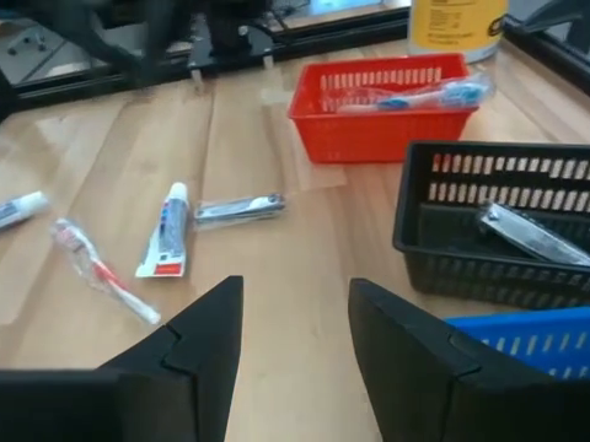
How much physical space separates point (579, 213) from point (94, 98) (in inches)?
23.78

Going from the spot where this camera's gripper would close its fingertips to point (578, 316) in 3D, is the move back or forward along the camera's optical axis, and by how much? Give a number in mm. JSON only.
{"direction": "forward", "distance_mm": 69}

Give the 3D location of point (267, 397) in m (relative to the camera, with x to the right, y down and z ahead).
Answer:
(-0.016, 0.101, 0.225)

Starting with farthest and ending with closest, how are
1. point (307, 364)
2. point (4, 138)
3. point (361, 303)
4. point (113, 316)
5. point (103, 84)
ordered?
point (103, 84)
point (4, 138)
point (113, 316)
point (307, 364)
point (361, 303)

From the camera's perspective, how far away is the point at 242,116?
1.558 ft

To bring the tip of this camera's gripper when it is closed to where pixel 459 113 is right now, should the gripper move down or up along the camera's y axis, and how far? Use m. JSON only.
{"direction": "up", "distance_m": 0.104}

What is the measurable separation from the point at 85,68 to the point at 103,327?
502 mm

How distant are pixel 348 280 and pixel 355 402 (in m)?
0.08

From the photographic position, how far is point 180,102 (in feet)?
1.73

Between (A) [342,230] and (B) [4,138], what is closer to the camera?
(A) [342,230]

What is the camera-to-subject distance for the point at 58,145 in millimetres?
486

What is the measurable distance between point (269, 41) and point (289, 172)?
0.30 m

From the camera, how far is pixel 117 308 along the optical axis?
28.4 cm

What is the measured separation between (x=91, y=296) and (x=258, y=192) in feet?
0.54

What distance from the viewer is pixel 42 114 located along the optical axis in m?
0.56

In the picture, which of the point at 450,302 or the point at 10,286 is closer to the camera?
the point at 450,302

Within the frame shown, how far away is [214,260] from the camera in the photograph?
1.011 feet

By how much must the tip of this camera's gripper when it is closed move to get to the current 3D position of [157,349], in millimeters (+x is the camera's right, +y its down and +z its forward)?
(-25, 1, -46)

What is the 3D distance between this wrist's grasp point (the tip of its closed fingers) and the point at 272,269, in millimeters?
187

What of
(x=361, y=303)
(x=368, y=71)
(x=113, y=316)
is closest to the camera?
(x=361, y=303)

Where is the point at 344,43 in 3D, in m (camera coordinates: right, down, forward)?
(0.070, -0.253, 0.577)

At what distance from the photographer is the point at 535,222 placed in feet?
0.90

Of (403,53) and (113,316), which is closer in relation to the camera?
(113,316)

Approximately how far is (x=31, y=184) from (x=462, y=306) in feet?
1.46

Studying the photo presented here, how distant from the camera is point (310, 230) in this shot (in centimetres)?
32.1

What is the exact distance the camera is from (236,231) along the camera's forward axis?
0.33m

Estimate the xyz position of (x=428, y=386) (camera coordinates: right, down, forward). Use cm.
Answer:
(2.2, 2.7, 6.7)
